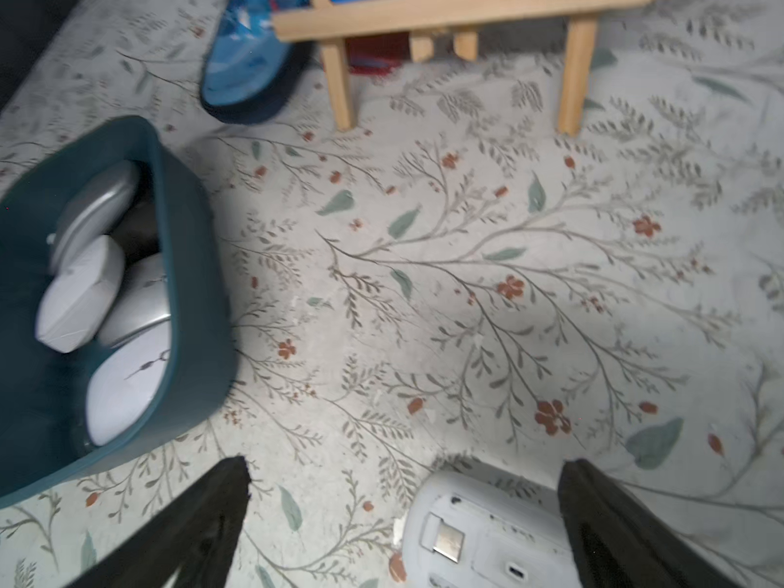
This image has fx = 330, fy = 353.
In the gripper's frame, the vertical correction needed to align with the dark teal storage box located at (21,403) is 83 millimetres down.
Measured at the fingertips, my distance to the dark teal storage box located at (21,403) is 305 millimetres.
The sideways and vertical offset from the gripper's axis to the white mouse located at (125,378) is 196 millimetres to the left and 66 millimetres down.
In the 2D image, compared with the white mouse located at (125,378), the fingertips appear lower.
